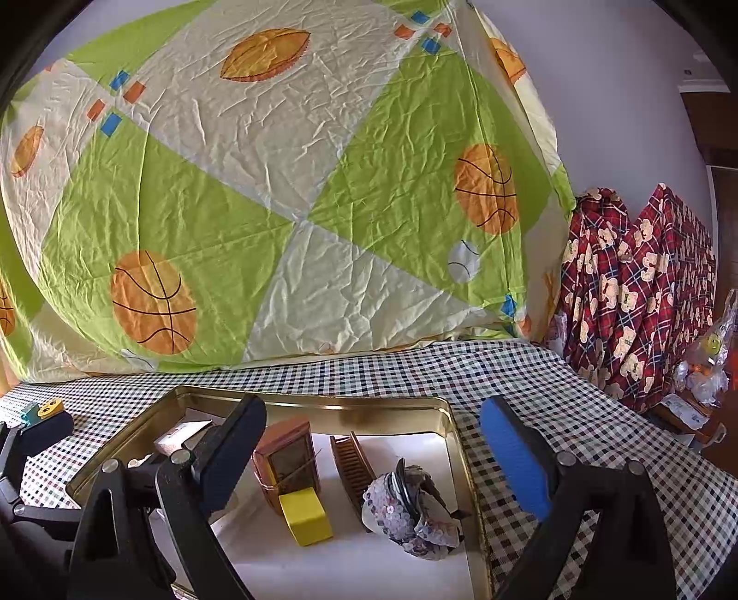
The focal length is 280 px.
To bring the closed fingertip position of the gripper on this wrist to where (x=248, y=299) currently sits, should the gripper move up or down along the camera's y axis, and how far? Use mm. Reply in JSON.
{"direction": "up", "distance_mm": 62}

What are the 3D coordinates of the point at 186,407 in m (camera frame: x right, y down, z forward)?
(-0.214, 0.104, 0.264)

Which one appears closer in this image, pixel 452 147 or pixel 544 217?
pixel 452 147

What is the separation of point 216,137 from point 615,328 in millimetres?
826

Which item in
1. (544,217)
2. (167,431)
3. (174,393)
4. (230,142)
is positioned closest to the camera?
(167,431)

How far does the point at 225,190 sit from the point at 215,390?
0.257 m

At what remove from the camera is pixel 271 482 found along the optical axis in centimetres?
15.0

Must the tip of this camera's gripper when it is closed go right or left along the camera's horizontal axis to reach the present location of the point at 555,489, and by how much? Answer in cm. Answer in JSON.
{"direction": "right", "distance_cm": 5.0}

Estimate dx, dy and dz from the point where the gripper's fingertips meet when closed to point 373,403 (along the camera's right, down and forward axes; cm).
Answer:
(0.0, 4.0, 11.6)

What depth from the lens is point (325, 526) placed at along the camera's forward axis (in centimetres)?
14.1

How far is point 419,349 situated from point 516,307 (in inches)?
7.81

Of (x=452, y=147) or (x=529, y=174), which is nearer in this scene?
(x=452, y=147)

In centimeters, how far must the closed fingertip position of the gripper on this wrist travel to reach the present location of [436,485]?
11.9

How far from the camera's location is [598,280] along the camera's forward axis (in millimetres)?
467

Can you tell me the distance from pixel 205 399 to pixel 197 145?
0.338m

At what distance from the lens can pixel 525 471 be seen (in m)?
0.071

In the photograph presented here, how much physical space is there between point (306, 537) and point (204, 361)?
328mm

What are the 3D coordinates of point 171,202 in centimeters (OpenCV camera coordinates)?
(-27.9, -16.0, 29.8)

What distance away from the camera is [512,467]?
80 millimetres

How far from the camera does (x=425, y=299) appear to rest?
434 mm

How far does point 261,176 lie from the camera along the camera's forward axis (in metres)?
0.329

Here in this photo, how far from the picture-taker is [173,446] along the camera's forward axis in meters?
0.174

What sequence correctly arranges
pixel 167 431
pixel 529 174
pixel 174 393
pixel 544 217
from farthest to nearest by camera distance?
pixel 544 217 → pixel 529 174 → pixel 174 393 → pixel 167 431

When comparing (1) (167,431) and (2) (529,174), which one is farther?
(2) (529,174)

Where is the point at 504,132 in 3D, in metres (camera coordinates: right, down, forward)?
(0.245, -0.343, 0.403)

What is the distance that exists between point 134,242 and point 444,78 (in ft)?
1.846

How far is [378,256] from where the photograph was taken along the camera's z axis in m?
0.400
